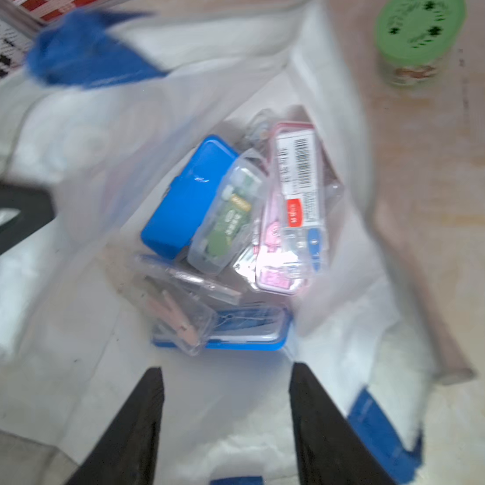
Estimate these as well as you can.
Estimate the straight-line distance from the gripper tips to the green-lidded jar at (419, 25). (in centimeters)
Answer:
about 32.3 cm
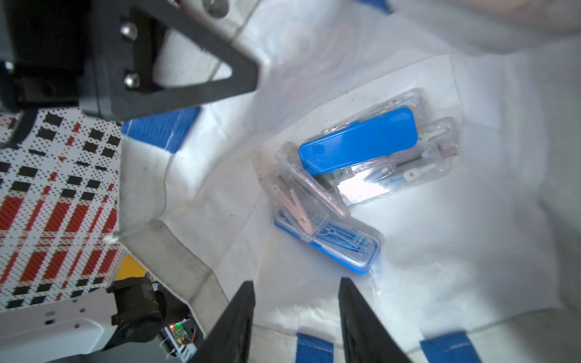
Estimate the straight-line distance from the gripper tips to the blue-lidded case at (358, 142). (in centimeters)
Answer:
about 22.6 cm
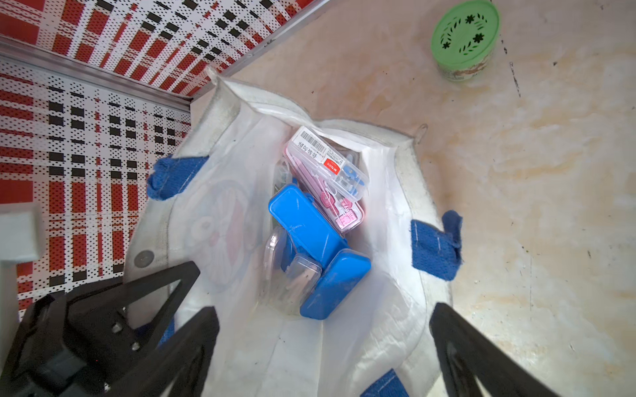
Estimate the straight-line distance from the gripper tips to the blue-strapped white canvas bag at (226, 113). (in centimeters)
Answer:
about 17.4 cm
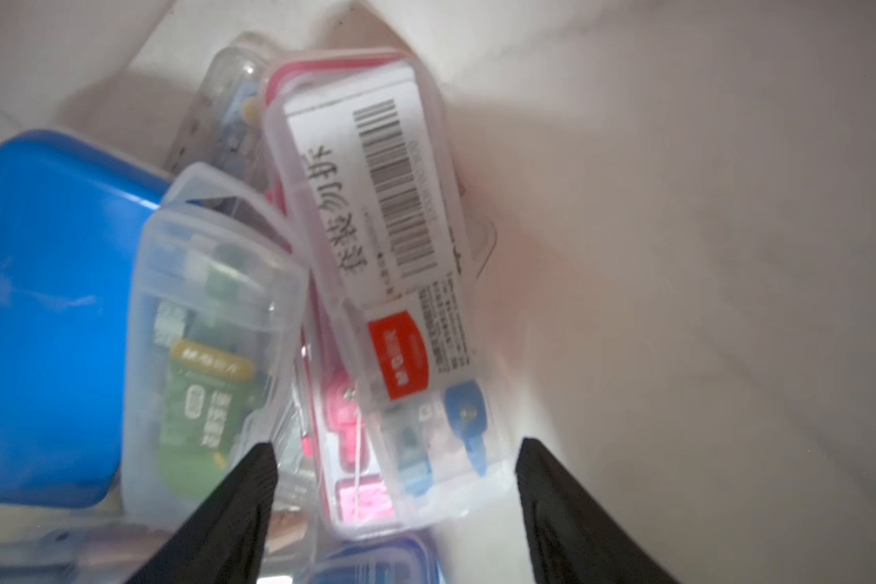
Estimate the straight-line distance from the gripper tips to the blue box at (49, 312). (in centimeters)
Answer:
about 11.8 cm
